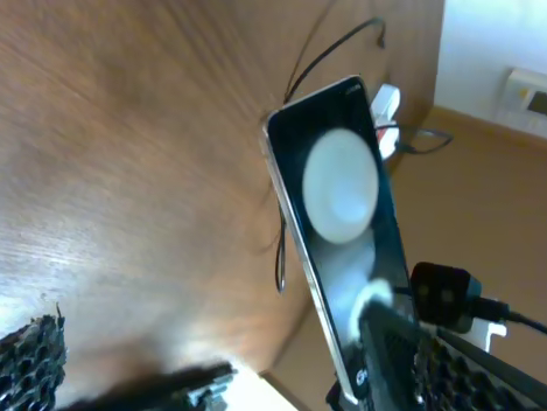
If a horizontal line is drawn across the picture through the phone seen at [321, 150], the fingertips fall below it.
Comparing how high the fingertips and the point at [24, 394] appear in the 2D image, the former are higher.
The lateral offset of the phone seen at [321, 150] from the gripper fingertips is 35 mm right.
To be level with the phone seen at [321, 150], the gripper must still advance 102 mm.
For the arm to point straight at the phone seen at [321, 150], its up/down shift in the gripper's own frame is 19 mm up.
